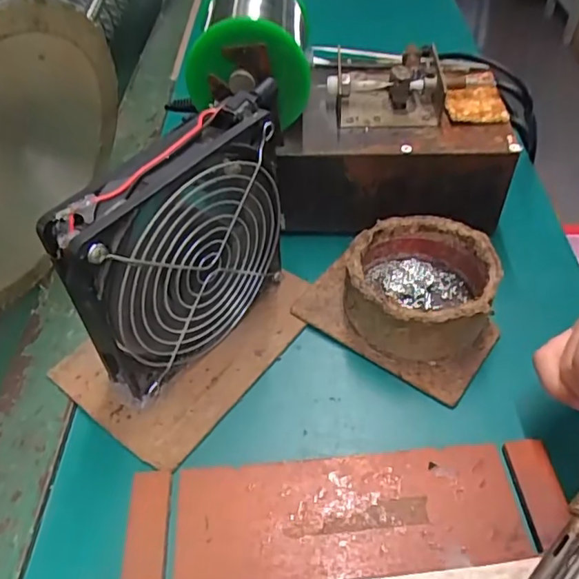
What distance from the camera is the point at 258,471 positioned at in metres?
0.261

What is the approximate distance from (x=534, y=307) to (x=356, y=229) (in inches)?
4.88

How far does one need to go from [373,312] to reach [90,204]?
0.151 m

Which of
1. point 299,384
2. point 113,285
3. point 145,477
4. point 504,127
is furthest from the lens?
point 504,127

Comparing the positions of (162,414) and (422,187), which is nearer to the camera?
(162,414)

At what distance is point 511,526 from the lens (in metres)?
0.239

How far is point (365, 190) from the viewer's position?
0.345 metres

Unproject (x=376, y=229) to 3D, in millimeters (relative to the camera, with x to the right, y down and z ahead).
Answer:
(53, -37, 327)

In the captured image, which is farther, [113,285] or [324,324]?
[324,324]

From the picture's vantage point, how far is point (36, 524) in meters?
0.254

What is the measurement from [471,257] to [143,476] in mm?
219

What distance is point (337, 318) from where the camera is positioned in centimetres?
32.4

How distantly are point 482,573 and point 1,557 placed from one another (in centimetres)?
20.8

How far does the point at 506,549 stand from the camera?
0.234 meters

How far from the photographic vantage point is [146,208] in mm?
222

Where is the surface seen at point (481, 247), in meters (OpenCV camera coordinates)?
(0.110, -0.024, 0.308)

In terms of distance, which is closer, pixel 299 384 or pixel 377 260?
pixel 299 384

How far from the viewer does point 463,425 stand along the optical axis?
0.907 feet

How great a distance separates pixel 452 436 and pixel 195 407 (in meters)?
0.135

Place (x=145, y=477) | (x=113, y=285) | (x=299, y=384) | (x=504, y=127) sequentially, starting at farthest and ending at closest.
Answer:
1. (x=504, y=127)
2. (x=299, y=384)
3. (x=145, y=477)
4. (x=113, y=285)

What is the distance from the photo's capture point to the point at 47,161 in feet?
1.092

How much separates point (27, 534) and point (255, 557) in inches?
4.28

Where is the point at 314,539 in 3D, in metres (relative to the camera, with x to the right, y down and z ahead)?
(0.011, 0.111, 0.240)
